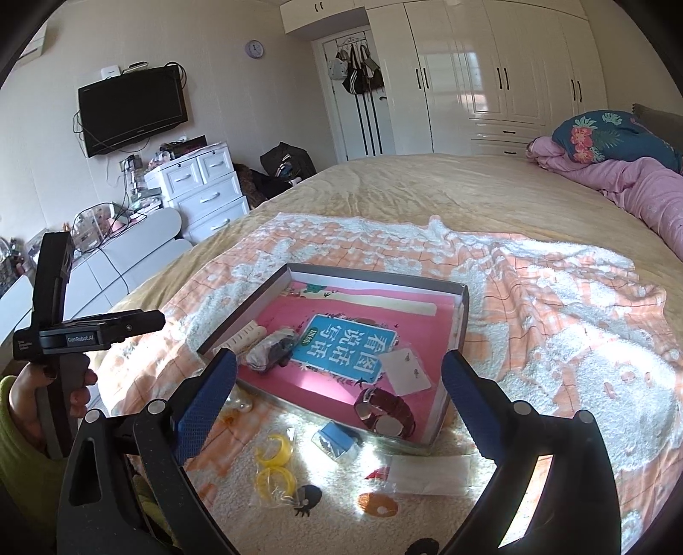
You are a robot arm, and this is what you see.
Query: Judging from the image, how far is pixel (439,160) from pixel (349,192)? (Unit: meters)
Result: roughly 0.717 m
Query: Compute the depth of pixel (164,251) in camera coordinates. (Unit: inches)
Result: roughly 46.8 in
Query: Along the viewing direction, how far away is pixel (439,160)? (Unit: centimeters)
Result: roughly 128.3 cm
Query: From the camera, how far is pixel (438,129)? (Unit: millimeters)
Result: roughly 2131 mm
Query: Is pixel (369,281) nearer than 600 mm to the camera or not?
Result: yes
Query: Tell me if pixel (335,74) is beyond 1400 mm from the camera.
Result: yes
